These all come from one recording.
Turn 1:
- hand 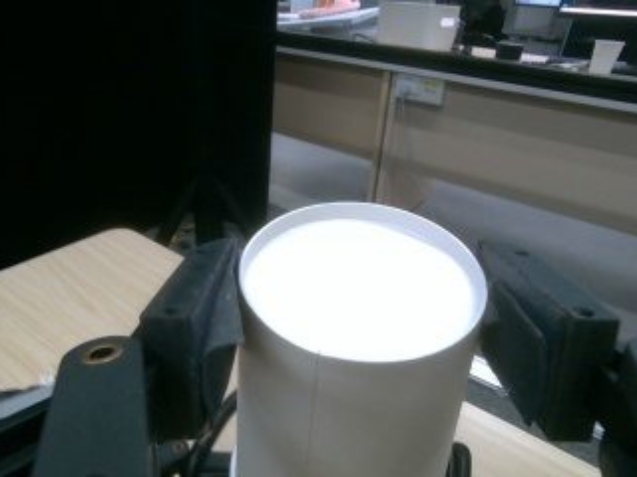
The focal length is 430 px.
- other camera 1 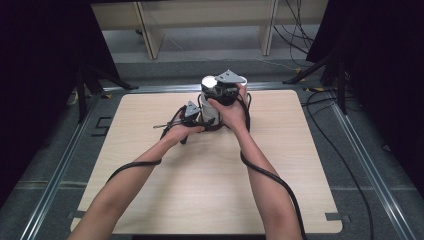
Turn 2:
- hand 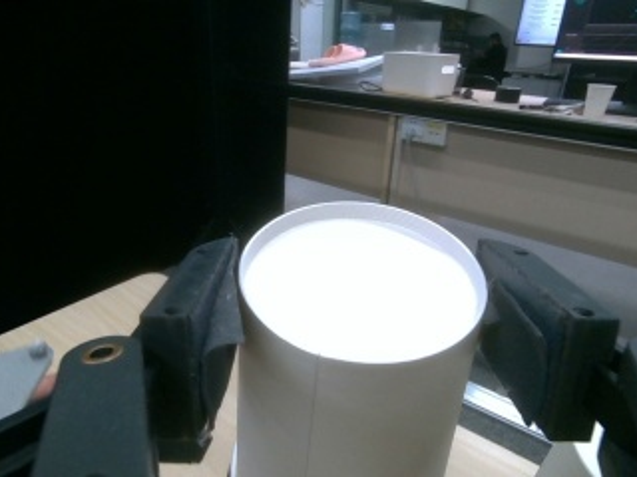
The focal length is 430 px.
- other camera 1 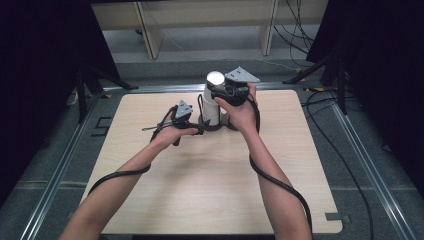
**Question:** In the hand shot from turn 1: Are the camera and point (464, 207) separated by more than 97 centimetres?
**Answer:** yes

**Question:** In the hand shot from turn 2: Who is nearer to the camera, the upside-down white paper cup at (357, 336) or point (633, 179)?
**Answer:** the upside-down white paper cup at (357, 336)

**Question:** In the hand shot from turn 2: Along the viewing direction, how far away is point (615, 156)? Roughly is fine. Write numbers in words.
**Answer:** one hundred twenty-seven centimetres

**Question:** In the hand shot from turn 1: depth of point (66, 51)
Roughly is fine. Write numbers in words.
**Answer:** one hundred centimetres

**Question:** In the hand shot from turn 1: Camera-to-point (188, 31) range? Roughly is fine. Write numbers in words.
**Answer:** one hundred seventeen centimetres

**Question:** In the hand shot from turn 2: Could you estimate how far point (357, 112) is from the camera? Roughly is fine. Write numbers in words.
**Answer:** one hundred sixty-six centimetres

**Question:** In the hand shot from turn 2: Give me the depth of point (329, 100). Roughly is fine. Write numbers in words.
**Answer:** one hundred seventeen centimetres

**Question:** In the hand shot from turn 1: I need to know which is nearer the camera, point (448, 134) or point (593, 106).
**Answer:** point (593, 106)

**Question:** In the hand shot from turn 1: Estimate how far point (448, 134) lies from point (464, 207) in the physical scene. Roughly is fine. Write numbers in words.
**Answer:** seventy-six centimetres

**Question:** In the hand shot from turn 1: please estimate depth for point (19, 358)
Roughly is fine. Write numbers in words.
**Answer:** thirty-three centimetres

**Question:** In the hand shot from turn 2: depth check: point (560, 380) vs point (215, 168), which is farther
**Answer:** point (215, 168)

